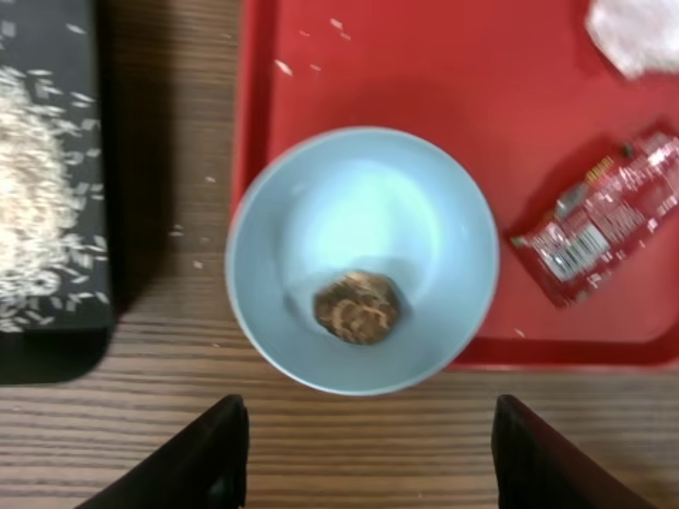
Input: Is point (x=430, y=279) further away from the camera than point (x=357, y=156)? Return a boolean.
Output: True
Input: How much more remote from the camera is point (x=210, y=239) than point (x=470, y=183) in centimeters?
Output: 4.4
Input: What's the length of the vector from point (x=378, y=446) to point (x=470, y=183) in centimeters?
Output: 17.0
Input: Quick one: depth of point (x=140, y=236) in centimeters?
Output: 23.4
